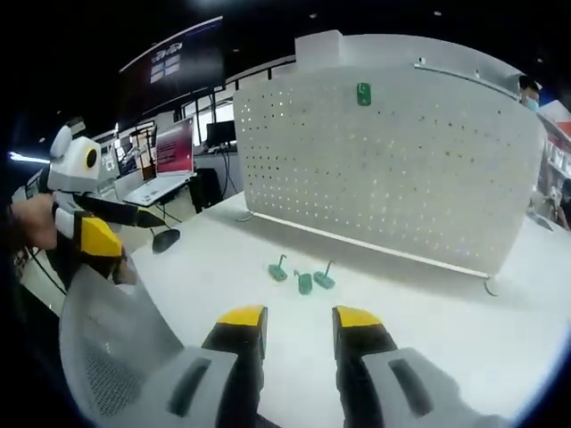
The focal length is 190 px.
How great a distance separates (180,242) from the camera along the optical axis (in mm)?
456

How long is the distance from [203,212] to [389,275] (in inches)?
23.68

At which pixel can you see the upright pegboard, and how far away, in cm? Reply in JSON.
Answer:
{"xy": [393, 160], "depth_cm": 29.2}

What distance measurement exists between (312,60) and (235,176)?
7.131 ft

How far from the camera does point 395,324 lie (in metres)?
0.227

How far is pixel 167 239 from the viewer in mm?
442

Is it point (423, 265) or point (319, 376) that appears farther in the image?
point (423, 265)

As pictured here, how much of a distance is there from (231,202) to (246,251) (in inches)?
12.67

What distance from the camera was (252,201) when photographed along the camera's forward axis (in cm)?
55.1

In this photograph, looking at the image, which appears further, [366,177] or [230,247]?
[230,247]

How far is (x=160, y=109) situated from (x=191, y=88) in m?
0.174

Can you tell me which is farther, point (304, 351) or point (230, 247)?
point (230, 247)

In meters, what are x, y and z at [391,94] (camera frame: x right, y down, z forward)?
(0.158, -0.210, 0.237)

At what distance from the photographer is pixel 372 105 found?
0.872 ft

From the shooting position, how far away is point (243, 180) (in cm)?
53.3

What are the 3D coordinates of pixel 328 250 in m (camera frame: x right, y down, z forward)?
(0.069, 0.068, 0.405)

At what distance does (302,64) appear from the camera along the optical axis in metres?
2.201

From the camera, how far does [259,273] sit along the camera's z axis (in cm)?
35.2
